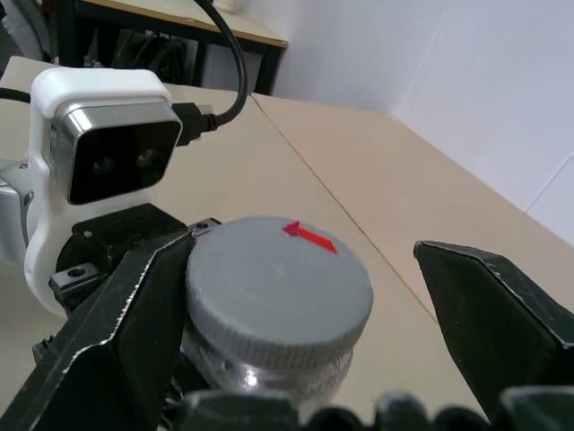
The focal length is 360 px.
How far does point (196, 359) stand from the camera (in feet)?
0.271

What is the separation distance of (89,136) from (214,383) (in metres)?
0.082

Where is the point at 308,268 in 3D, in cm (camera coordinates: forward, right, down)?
(8.8, 0.6, 1.3)

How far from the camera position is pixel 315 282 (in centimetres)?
8.4

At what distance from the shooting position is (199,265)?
0.269 feet

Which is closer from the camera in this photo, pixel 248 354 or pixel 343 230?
pixel 248 354

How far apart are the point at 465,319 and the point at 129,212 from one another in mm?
135

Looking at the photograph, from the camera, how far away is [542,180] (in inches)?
22.49

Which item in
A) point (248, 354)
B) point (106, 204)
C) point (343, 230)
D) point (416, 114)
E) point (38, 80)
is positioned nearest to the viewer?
point (248, 354)

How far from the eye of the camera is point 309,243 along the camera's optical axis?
9.6 centimetres

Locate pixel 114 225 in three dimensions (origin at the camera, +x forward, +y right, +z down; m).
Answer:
(0.144, -0.069, 0.004)

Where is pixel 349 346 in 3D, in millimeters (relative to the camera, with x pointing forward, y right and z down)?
(76, 14, 28)

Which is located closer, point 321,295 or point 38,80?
point 321,295

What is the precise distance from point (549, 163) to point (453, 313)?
62.4 cm

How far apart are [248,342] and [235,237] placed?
3.1cm

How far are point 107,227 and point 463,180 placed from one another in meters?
0.658

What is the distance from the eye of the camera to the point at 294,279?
0.274 feet

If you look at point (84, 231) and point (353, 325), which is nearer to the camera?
point (353, 325)

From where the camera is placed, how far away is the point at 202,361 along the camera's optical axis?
0.264 feet

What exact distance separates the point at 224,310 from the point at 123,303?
0.019 metres

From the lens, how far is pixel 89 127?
107 millimetres

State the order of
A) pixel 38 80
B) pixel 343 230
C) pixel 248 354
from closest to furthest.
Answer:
pixel 248 354 → pixel 38 80 → pixel 343 230

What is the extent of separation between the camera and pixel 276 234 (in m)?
0.097
